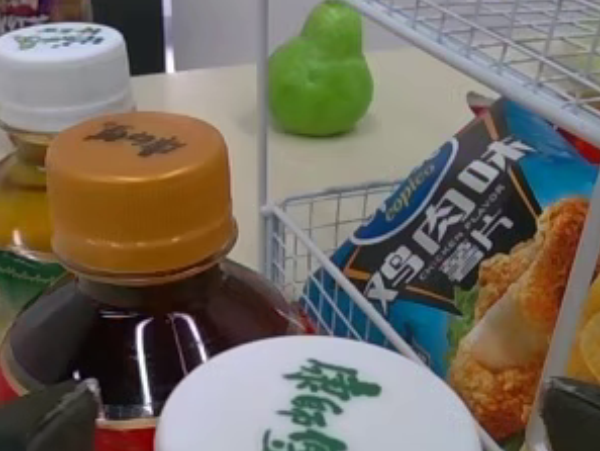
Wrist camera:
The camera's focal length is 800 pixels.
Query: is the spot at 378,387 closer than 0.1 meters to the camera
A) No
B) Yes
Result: B
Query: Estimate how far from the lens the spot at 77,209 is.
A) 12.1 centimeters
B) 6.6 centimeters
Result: A
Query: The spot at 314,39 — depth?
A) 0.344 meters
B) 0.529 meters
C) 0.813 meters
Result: B
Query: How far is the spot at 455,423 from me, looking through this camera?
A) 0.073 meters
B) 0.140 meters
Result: A
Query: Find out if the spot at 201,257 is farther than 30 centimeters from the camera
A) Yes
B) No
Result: B
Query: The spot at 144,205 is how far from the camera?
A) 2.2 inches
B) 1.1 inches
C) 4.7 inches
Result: C
